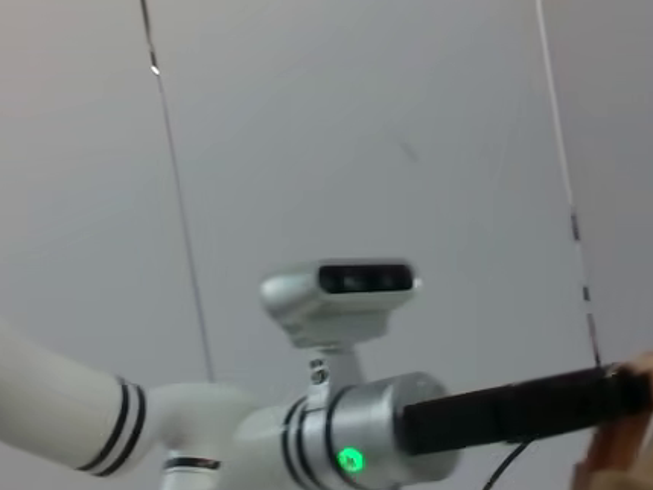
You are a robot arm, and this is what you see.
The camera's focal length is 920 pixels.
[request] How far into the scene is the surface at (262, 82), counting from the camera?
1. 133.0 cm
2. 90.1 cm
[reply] 2
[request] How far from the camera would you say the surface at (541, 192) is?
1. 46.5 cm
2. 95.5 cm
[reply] 2
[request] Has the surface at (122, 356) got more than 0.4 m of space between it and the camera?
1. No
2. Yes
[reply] 2
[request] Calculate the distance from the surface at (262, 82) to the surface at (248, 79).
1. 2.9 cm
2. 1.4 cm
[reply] 2
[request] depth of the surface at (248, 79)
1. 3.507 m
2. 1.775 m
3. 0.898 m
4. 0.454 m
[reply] 3
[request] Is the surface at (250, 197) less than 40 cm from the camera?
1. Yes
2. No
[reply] 2
